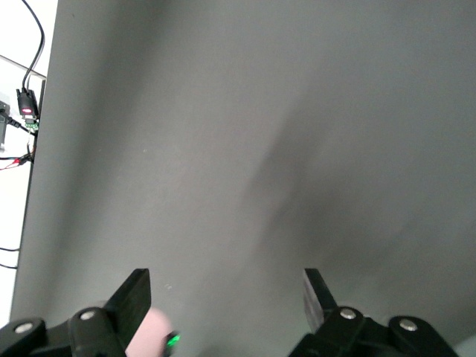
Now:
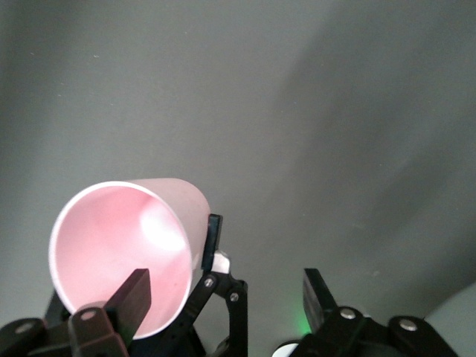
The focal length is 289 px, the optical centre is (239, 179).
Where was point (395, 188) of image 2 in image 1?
[395, 244]
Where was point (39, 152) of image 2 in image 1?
[103, 218]
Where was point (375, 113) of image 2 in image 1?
[372, 184]
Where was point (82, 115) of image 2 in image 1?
[135, 191]
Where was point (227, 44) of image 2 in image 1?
[244, 138]
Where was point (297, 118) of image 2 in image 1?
[304, 190]
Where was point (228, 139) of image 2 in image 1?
[248, 207]
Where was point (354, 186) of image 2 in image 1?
[358, 242]
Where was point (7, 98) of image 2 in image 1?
[81, 181]
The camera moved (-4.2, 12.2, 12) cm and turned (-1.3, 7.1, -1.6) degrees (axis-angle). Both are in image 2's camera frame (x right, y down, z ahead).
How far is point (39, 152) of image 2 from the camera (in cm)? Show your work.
Match in image 1: (103, 218)
Lens distortion: small
Without the rotation = (103, 218) rotated by (1.3, -7.1, 1.6) degrees = (56, 209)
Shift in y = 209 - 152 = 57 px
Pixels from centre = 209 - 179 = 30 px
Depth = (focal length × move down - pixels from centre × move ahead) / shift = (289 × 12.2 - 30 × 12) / 57 = (3525.8 - 360) / 57 = 3165.8 / 57 = 55.5 cm
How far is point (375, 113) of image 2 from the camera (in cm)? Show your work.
Match in image 1: (372, 184)
Lens distortion: small
Without the rotation = (372, 184) rotated by (1.3, -7.1, 1.6) degrees = (331, 180)
Shift in y = 180 - 113 = 67 px
Pixels from centre = 180 - 179 = 1 px
Depth = (focal length × move down - pixels from centre × move ahead) / shift = (289 × 12.2 - 1 × 12) / 67 = (3525.8 - 12) / 67 = 3513.8 / 67 = 52.4 cm
